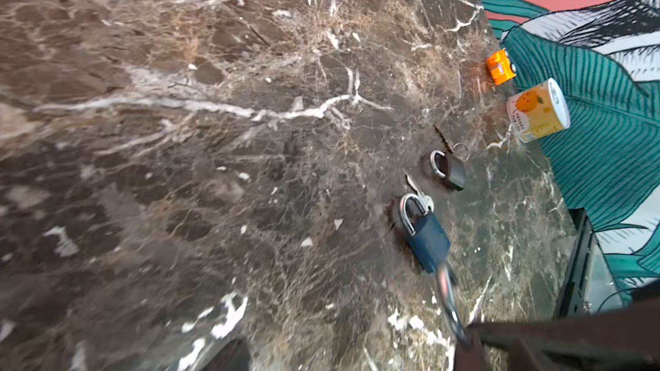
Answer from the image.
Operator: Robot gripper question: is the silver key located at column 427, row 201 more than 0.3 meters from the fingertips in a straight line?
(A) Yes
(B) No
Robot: B
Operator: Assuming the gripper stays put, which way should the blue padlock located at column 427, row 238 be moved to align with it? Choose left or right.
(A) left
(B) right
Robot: A
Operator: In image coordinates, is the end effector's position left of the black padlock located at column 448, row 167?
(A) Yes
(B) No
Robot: A
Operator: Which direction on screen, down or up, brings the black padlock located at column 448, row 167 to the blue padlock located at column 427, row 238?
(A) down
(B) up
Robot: A
